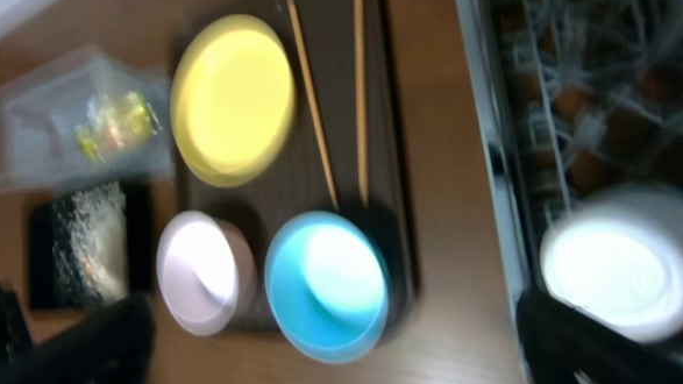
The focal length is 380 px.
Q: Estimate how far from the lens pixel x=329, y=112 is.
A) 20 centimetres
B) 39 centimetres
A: B
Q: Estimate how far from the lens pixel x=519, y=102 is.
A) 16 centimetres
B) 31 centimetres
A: B
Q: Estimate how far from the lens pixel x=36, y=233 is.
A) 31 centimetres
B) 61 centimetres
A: B
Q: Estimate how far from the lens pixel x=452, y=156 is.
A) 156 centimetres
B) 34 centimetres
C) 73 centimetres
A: B
